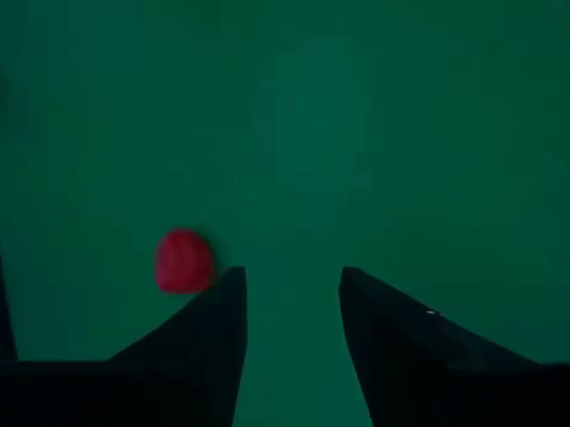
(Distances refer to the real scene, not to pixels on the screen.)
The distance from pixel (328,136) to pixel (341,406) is 0.14 m.
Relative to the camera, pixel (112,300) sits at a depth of 0.24 m.
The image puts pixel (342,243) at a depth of 0.20 m.
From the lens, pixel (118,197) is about 0.24 m away.
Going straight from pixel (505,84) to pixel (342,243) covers 0.11 m.
